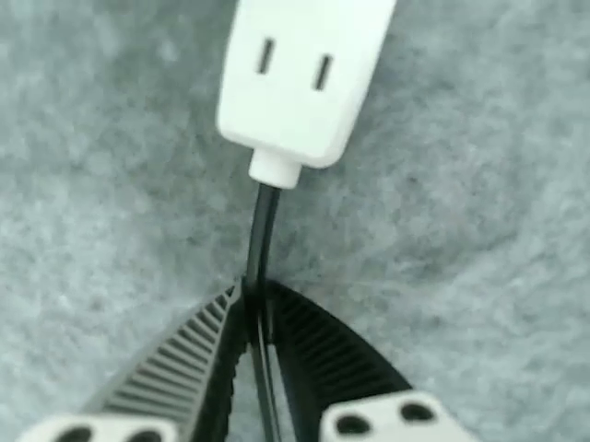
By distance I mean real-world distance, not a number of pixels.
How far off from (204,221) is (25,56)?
2.24 inches

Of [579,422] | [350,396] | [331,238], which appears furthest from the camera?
[579,422]

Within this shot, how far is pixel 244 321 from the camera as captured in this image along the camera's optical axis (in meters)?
0.11

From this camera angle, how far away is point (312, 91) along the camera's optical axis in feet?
0.28

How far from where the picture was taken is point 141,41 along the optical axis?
98 millimetres

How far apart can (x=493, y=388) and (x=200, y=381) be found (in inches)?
3.78

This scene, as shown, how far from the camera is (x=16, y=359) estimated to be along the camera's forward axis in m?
0.12

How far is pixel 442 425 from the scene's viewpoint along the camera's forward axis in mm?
70

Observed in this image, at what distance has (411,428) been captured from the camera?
69 mm

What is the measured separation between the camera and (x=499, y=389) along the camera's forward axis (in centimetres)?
13.1

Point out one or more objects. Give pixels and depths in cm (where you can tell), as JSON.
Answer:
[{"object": "white outlet socket", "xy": [300, 77], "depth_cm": 8.6}, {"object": "grey carpet", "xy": [479, 184], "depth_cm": 11.0}, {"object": "black cable", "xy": [263, 226]}]

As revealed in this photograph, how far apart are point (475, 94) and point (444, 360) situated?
0.254 feet

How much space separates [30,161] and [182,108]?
4.1cm

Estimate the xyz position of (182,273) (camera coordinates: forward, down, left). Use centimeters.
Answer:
(11.6, 1.4, 3.1)

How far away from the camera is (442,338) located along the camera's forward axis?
12.5 centimetres

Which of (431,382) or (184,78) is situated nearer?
(184,78)

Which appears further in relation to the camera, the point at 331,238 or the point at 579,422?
the point at 579,422

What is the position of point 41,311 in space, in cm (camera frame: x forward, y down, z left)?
(11.8, 2.5, 7.1)
